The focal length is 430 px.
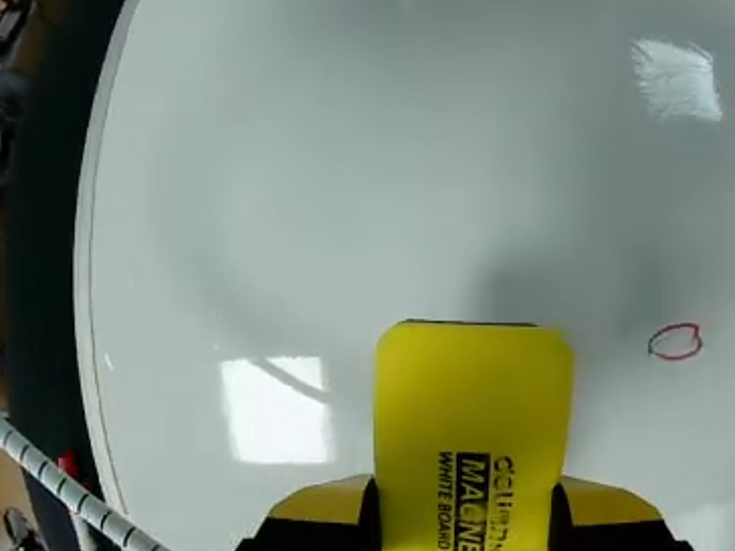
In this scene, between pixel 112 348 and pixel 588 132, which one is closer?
pixel 588 132

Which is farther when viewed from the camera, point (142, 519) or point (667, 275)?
point (142, 519)

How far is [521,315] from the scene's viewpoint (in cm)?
19.4

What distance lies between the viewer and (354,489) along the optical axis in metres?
0.091

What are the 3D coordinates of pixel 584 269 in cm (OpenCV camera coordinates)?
(10.6, -0.4, 19.1)

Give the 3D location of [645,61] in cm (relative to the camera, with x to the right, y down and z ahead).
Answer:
(15.5, -13.3, 19.0)

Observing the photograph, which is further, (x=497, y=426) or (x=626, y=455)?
(x=626, y=455)

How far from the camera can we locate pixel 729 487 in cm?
16.6

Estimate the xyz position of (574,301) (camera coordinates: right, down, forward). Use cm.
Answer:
(10.1, 1.2, 19.0)

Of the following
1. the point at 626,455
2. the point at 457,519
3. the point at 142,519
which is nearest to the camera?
the point at 457,519

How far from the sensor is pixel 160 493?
22.0cm

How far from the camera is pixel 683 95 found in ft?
0.607

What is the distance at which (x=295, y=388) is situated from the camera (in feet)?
0.686

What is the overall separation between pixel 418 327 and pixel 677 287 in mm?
173

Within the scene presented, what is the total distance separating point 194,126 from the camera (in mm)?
229

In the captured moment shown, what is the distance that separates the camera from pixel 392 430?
9.4cm

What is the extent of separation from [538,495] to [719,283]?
0.187 metres

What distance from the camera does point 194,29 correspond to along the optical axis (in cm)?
23.6

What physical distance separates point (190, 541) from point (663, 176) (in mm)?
357

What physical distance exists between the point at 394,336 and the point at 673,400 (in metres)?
0.184

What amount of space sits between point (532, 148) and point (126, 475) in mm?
313

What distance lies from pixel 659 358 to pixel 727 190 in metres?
0.112

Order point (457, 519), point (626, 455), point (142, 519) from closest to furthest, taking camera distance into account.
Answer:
point (457, 519), point (626, 455), point (142, 519)
